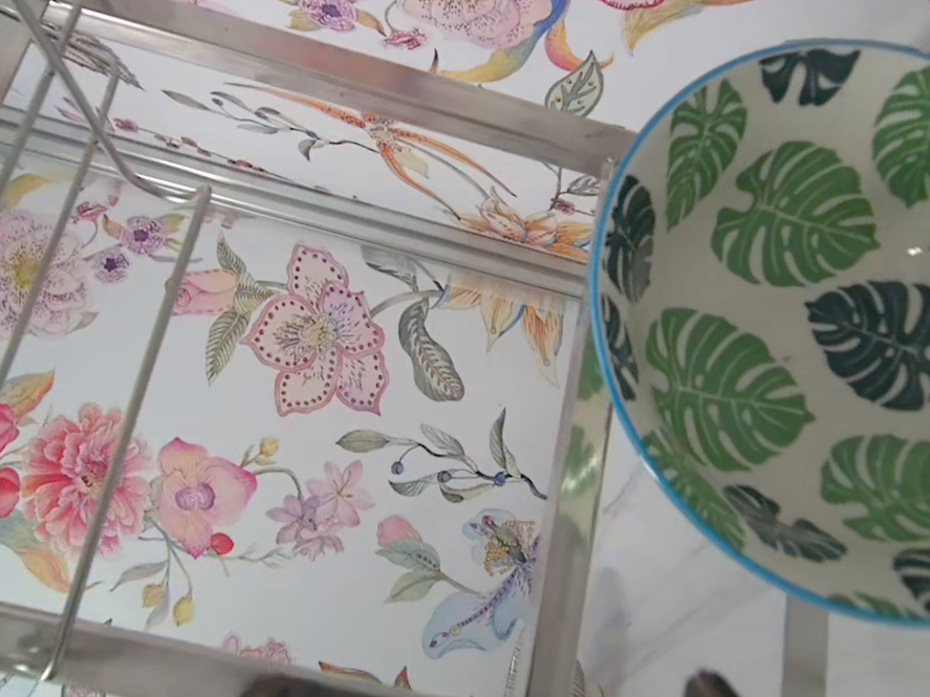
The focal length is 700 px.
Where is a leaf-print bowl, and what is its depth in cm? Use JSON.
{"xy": [848, 221], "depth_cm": 19.5}
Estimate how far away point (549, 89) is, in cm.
48.7
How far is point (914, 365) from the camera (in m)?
0.186
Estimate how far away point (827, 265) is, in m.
0.198
